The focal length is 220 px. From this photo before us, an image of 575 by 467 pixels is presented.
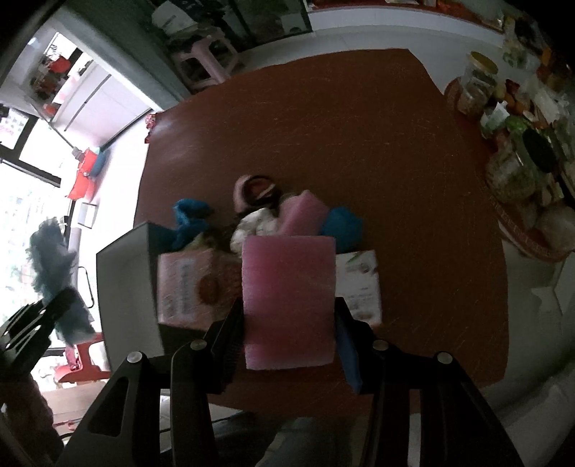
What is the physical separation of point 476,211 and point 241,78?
1.948 feet

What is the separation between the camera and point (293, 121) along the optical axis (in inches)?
14.84

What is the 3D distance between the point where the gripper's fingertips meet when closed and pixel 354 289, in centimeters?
13.0

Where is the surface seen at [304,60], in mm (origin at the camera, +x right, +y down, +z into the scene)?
(37, -446, 409)

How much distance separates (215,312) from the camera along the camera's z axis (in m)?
0.19

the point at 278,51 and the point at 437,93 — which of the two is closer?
the point at 437,93

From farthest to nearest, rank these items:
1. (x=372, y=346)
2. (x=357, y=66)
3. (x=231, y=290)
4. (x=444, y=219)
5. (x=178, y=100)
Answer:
(x=178, y=100) → (x=357, y=66) → (x=444, y=219) → (x=231, y=290) → (x=372, y=346)

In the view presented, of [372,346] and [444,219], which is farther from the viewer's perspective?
[444,219]

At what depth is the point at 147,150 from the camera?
49.7cm

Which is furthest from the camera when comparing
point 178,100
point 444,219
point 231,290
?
point 178,100

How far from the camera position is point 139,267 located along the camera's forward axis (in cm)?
31.4

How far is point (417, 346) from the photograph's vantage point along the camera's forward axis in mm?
252

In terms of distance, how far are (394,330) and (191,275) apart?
26.7 cm

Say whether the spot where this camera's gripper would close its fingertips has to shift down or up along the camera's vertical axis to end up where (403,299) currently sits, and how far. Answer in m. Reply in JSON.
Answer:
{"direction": "down", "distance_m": 0.043}

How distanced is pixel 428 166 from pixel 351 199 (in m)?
0.15

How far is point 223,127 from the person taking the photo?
42.4 centimetres

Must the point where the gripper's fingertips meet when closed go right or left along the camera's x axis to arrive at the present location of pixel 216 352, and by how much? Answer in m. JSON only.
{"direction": "left", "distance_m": 0.028}

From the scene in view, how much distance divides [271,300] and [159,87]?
149.0cm

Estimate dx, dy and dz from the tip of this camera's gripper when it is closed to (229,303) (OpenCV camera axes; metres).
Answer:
(-0.062, 0.026, 0.085)

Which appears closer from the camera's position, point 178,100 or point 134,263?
point 134,263

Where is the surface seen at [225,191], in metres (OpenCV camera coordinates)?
(-0.118, -0.092, 0.387)

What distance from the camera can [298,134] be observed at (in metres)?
0.37

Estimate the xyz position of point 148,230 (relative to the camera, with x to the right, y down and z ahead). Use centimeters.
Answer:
(-22.6, -1.9, 30.4)

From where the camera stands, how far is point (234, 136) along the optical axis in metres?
0.41

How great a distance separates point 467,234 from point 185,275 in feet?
1.25

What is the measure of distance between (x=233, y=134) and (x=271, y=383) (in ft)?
1.53

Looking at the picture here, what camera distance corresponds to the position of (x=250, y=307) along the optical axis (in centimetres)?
10.1
